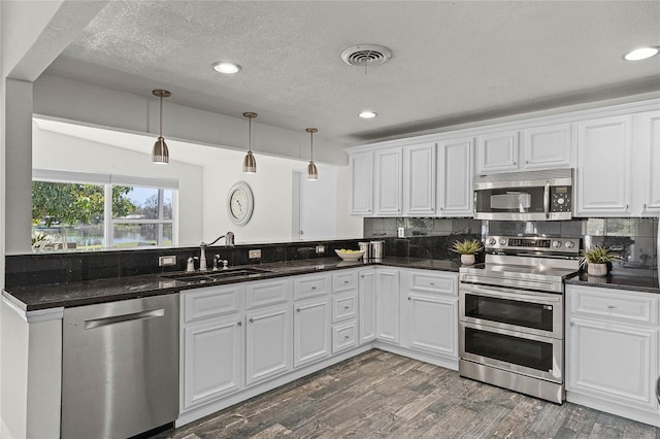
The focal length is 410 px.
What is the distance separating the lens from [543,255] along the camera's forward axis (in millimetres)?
3502

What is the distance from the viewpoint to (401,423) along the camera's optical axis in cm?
264

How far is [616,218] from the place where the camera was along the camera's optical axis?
3.21 metres

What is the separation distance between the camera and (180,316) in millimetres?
2539

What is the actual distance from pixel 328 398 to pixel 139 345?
1.39 meters

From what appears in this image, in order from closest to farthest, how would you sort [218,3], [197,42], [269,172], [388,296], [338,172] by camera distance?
[218,3], [197,42], [388,296], [338,172], [269,172]

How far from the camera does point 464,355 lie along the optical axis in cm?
341

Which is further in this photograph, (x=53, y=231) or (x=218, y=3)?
(x=53, y=231)

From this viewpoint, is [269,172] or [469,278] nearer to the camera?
[469,278]

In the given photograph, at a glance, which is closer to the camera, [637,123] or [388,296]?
[637,123]

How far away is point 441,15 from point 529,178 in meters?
1.97

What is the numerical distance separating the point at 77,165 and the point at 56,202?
62cm

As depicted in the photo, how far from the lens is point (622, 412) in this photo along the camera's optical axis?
273 cm

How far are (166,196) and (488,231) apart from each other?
5545 millimetres

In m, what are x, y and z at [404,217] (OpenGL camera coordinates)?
(0.85, 0.02, -4.58)

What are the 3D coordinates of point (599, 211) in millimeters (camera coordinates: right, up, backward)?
(2043, 59, -3070)

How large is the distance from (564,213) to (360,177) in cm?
211

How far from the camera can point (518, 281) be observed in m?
3.12

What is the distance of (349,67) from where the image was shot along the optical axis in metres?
2.58

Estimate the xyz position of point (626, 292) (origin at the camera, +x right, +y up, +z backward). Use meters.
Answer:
(1.95, -0.48, -2.67)

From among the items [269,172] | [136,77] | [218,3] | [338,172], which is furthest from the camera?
[269,172]

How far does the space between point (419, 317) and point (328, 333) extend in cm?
87

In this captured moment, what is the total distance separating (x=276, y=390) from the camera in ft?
10.3
